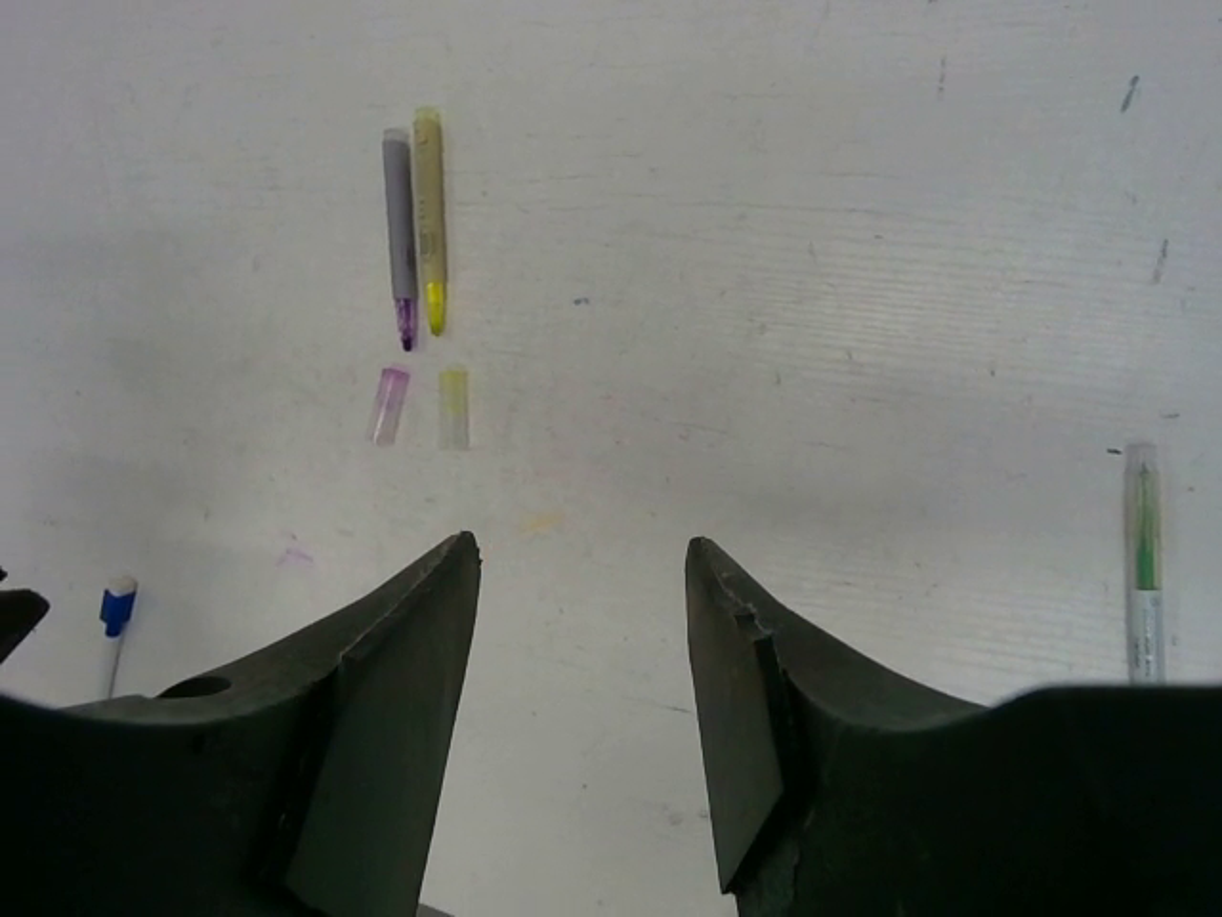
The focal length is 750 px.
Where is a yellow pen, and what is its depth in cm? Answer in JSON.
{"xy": [430, 191], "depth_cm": 35.4}
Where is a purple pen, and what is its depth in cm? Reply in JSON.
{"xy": [396, 144], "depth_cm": 35.9}
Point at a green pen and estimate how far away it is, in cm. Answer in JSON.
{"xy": [1142, 526], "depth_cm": 27.4}
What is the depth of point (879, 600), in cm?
31.3
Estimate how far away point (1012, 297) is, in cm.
28.1
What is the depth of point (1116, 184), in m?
0.265
